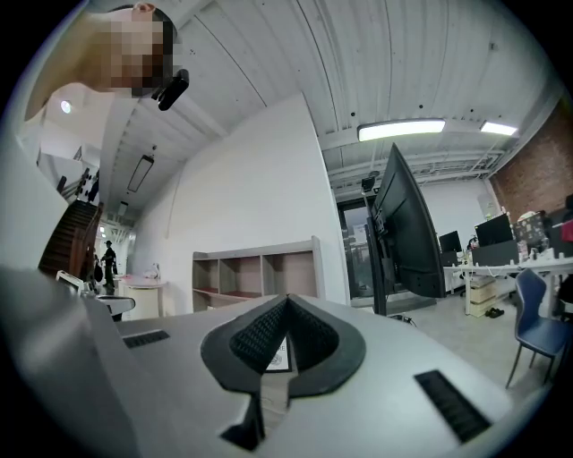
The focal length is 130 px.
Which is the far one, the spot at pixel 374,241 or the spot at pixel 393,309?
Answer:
spot at pixel 393,309
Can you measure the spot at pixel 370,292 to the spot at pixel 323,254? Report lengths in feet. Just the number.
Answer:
10.4
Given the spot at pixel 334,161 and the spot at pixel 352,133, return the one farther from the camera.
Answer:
spot at pixel 334,161
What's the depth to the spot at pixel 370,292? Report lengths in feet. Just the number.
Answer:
9.3
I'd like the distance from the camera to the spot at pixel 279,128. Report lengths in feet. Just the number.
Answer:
3.3
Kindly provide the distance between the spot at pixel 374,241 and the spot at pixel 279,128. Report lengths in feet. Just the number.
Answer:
3.9
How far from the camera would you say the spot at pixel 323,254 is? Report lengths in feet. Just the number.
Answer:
2.1
